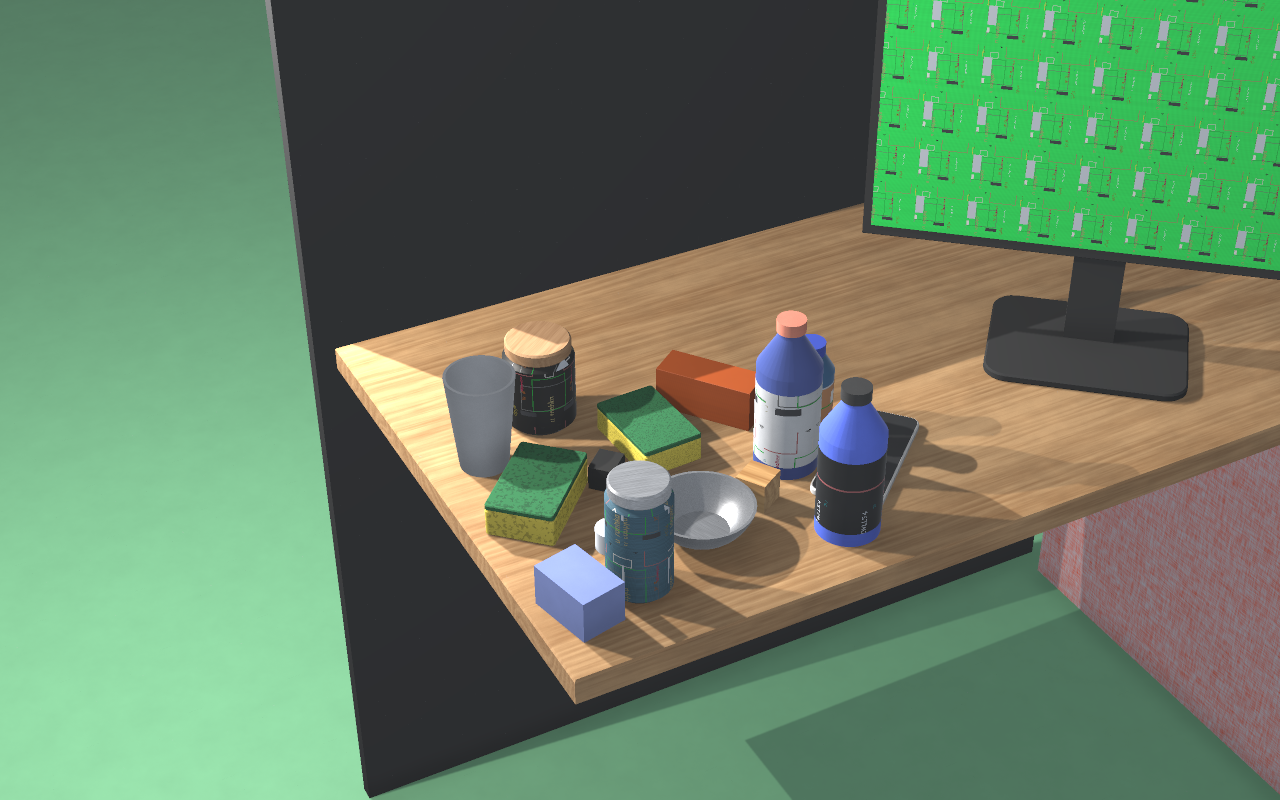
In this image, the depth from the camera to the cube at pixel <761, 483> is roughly 1.9 meters.
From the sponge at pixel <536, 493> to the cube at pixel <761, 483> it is 0.2 meters.
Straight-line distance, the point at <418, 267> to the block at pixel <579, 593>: 0.6 meters.
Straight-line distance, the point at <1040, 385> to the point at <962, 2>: 0.4 meters.
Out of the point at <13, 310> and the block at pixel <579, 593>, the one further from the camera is the point at <13, 310>.
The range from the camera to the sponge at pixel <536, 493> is 1.9 meters.
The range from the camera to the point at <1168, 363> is 2.1 meters.
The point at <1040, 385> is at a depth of 2.1 meters.
